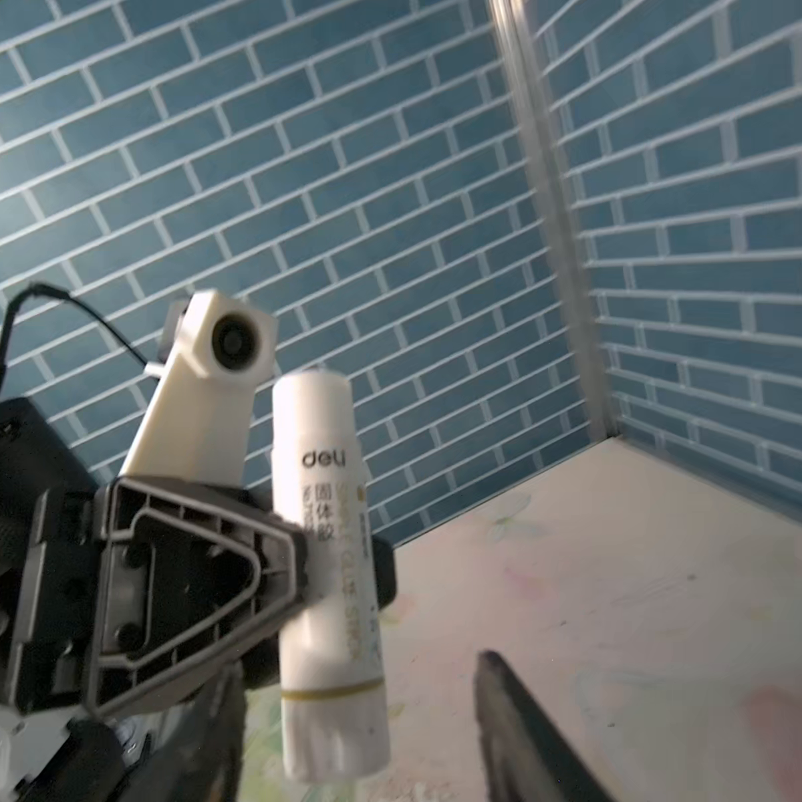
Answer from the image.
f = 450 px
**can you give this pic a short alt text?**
robot gripper holding a deli glue stick near blue brick-patterned walls

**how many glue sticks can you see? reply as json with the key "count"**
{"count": 1}

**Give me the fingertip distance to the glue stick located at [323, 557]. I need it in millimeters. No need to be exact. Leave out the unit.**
25

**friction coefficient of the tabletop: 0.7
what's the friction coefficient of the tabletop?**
0.7

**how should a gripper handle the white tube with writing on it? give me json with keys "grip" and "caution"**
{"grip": "hold it around the middle of the body", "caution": "don't squeeze too hard or pull the cap off"}

